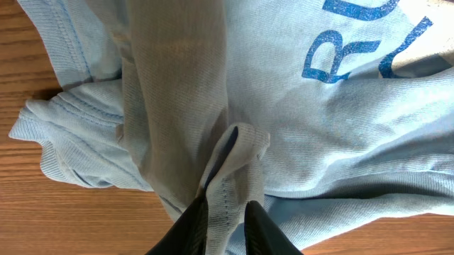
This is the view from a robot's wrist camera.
* **move to the fabric @ column 313, row 80 in tool frame:** 49 millimeters to the right, 39 millimeters up, 58 millimeters forward
